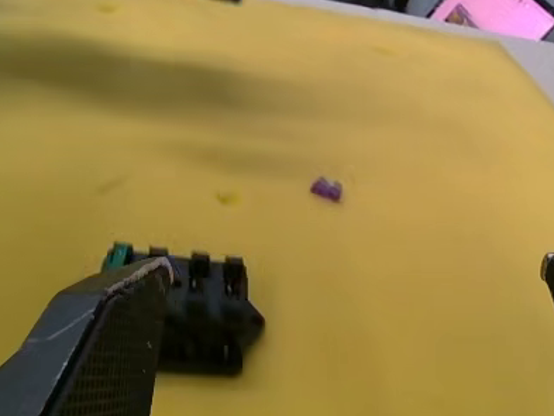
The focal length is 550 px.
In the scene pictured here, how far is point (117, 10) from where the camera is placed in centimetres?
50.0

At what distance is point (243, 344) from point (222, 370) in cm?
1.4

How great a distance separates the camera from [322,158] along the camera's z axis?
1.230 feet

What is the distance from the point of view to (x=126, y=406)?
0.08 meters

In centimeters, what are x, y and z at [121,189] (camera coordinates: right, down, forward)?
(-8.5, -1.0, 31.0)

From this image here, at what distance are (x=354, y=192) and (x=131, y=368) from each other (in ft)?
0.93

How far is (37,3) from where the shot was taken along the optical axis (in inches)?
18.93

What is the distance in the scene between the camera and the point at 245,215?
31.5cm

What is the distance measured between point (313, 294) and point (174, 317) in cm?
8.3

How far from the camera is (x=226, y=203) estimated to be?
31.9cm

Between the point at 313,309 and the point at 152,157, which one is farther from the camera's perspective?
the point at 152,157

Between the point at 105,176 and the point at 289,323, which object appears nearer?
the point at 289,323

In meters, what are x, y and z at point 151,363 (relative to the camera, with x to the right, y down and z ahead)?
(-0.020, 0.026, 0.091)

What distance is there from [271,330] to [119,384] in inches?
7.25

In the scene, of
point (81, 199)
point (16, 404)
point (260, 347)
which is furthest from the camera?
point (81, 199)

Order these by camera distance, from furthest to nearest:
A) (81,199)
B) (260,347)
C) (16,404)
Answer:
(81,199) → (260,347) → (16,404)

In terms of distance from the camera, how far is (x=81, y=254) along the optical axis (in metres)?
0.27

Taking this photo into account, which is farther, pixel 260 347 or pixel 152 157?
pixel 152 157

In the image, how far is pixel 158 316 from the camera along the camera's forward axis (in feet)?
0.31

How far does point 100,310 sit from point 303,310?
203 mm

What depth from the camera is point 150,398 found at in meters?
0.09

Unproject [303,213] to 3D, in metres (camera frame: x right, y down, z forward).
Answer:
(0.016, 0.004, 0.326)
